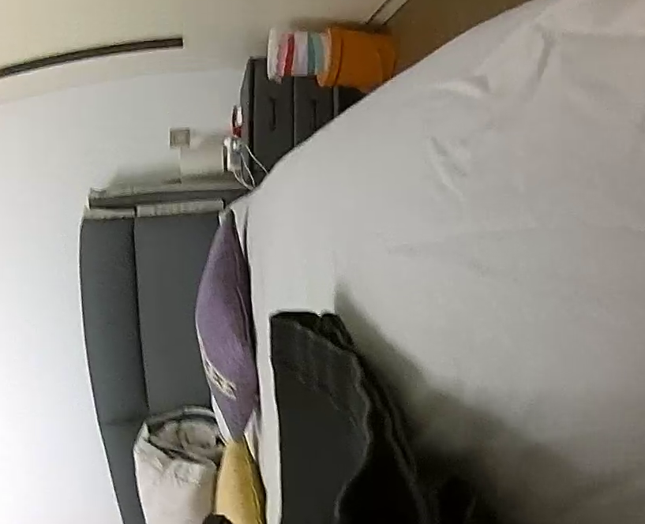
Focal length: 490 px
1. What is the depth value of the spot at pixel (x=207, y=226) in meters?
1.91
2. From the camera, how far is the spot at pixel (x=130, y=174) in meters?
2.01
3. So how far away from us is the spot at pixel (x=214, y=120) in this picture in meters?
2.05
4. How far is the spot at pixel (x=121, y=421) from where the picture was taken in meters?
1.97
5. I need the depth offset of the spot at pixel (x=199, y=395) relative to the spot at pixel (x=258, y=492), please. (in meters)
0.84
6. Is the spot at pixel (x=76, y=402) in excess of 1 m from the lens?
yes
